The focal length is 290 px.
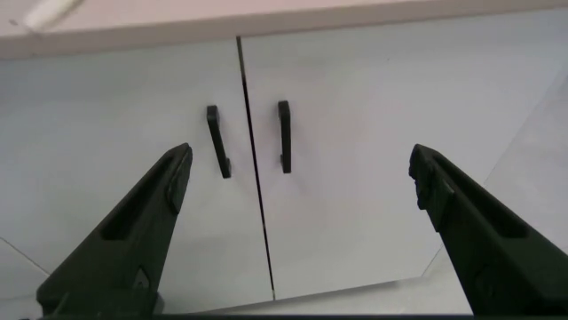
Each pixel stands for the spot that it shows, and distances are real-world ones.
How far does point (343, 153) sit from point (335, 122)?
0.188 ft

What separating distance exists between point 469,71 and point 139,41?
14.33 inches

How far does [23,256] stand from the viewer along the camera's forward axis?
0.483 meters

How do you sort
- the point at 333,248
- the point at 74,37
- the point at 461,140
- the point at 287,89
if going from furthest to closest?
the point at 333,248, the point at 461,140, the point at 287,89, the point at 74,37

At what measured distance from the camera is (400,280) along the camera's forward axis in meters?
0.779

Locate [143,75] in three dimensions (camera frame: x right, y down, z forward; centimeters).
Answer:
(-14.1, -8.7, 29.4)

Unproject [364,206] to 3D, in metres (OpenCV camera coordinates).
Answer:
(0.139, 0.079, 0.496)

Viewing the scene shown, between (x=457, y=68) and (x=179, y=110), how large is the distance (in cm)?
32.8

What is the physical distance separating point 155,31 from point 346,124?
23.6cm

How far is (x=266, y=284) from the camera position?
0.656 meters

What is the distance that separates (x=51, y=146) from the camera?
340 mm

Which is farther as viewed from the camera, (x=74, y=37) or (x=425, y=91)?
(x=425, y=91)

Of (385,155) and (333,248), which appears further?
(333,248)

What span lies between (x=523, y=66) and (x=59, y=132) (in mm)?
551

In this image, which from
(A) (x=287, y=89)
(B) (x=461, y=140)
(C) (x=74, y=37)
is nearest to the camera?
(C) (x=74, y=37)

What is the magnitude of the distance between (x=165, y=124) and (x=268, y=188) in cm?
17.4

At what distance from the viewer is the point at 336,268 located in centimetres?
64.1

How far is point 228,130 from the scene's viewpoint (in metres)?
0.357

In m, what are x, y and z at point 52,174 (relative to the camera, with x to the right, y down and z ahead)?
(-0.294, 0.018, 0.369)

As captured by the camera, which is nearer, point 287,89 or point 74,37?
point 74,37

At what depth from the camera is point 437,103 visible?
0.369 meters

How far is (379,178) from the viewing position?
451mm

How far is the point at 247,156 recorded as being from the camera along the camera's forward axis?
38.9cm
